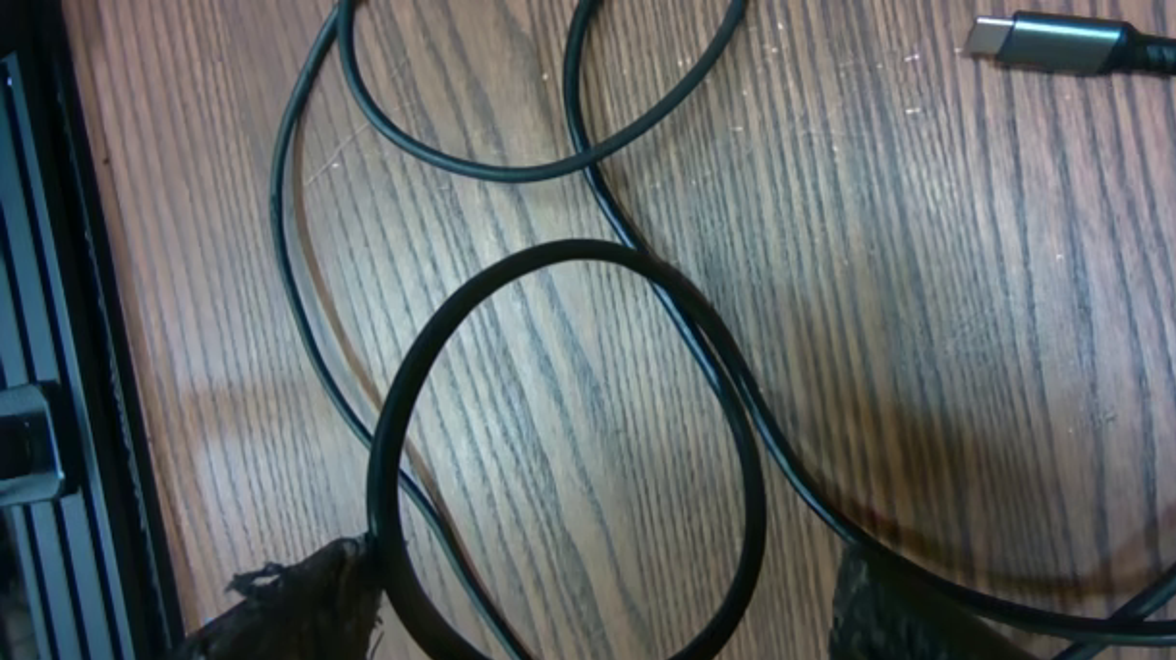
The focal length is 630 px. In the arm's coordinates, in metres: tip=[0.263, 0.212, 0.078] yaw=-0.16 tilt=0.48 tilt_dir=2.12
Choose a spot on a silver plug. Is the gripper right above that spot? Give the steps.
Silver plug: at (1043, 37)
Where the gripper would land: (711, 447)
Error right in the image ≈ 0.073 m
Error up in the image ≈ 0.099 m
Image right, in the arm's axes = (cos(yaw), sin(yaw)) = (cos(-0.16), sin(-0.16)) = (0.987, -0.159)
Image up, in the arm's axes = (-sin(yaw), cos(yaw)) = (0.159, 0.987)
Move = error right × image right + error up × image up = 0.073 × (0.987, -0.159) + 0.099 × (0.159, 0.987) = (0.088, 0.086) m
Target = tip + move = (0.263, 0.212) + (0.088, 0.086) = (0.351, 0.298) m
Length of the move = √(0.088² + 0.086²) = 0.123 m
Lined up (within 0.02 m)? 0.123 ≥ 0.02, so no
